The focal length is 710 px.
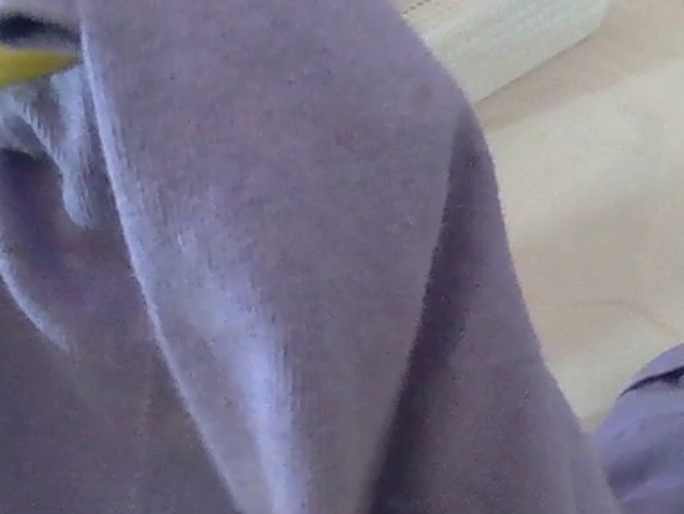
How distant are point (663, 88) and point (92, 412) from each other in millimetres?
560

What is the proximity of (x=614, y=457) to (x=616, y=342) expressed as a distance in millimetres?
128

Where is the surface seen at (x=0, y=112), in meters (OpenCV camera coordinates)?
(-0.039, -0.017, 0.081)

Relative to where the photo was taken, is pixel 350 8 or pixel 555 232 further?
pixel 555 232

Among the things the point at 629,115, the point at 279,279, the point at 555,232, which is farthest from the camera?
the point at 629,115

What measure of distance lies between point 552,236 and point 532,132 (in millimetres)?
114

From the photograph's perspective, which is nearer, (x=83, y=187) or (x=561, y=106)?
(x=83, y=187)

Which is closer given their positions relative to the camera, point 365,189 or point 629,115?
point 365,189

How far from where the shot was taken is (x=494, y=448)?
0.092 m

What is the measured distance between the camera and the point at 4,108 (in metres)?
0.080

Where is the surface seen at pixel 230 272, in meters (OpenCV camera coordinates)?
(-0.012, 0.002, 0.074)

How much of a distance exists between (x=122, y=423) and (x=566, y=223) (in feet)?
1.393

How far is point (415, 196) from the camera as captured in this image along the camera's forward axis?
3.30 inches

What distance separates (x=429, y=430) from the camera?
0.300 feet

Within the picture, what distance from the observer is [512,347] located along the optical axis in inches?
3.61

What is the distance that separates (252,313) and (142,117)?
0.074ft

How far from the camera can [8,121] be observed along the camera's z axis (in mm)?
82

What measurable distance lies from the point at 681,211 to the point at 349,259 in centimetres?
44.7

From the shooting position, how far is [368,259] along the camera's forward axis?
0.080 m

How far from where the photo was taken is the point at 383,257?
0.267 ft

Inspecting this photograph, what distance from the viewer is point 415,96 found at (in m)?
0.084

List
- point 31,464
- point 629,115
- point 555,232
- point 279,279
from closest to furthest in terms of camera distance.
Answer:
1. point 279,279
2. point 31,464
3. point 555,232
4. point 629,115

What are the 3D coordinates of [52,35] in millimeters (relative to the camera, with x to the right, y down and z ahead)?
(-27, -21, 67)
